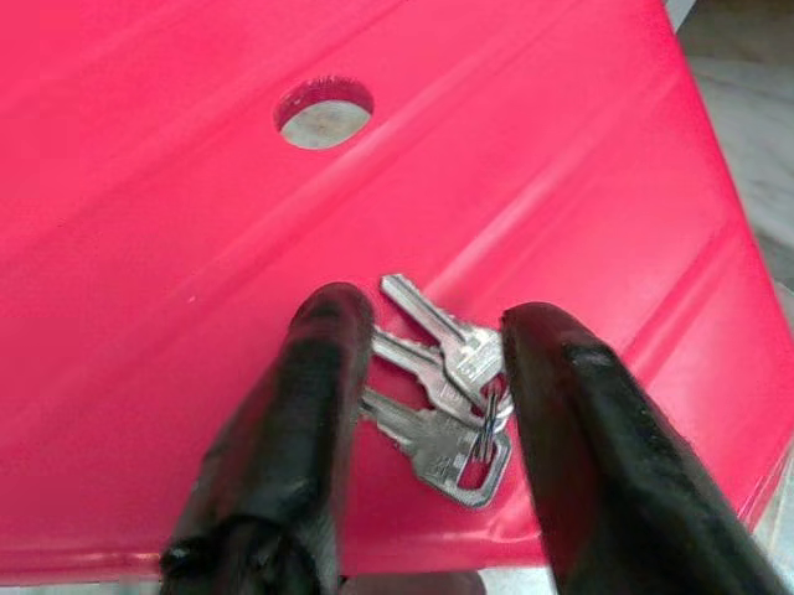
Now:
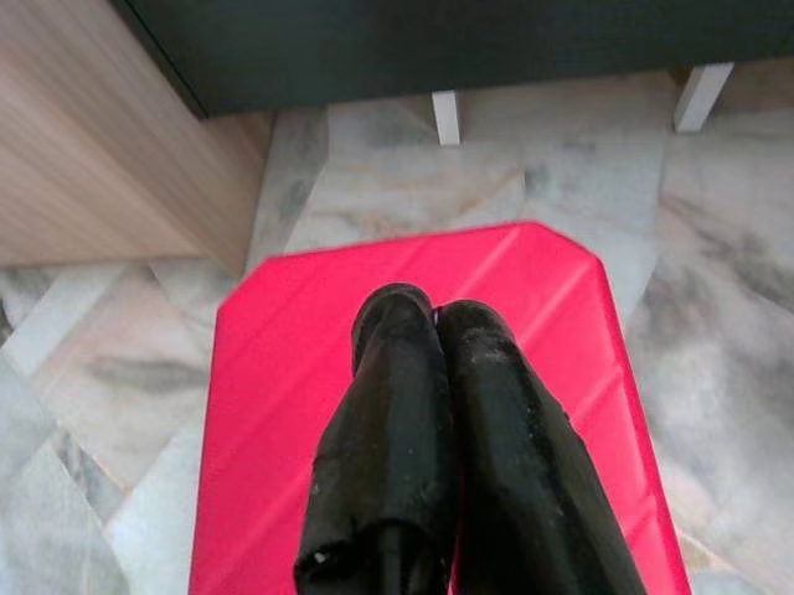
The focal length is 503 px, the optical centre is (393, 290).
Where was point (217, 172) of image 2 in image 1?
out of view
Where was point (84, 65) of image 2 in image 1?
out of view
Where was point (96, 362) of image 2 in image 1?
out of view
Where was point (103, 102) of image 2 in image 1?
out of view
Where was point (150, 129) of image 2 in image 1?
out of view
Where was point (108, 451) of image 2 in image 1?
out of view
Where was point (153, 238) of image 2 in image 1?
out of view
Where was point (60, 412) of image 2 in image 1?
out of view
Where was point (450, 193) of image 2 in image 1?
hidden
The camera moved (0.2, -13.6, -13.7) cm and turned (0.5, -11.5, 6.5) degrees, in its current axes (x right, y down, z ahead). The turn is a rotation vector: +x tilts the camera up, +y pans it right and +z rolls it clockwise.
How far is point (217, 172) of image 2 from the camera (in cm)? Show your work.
Same point in image 1: out of view, so can't triangulate
Depth: about 80.3 cm
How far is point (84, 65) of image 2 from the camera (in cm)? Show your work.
Same point in image 1: out of view, so can't triangulate
Depth: about 55.1 cm
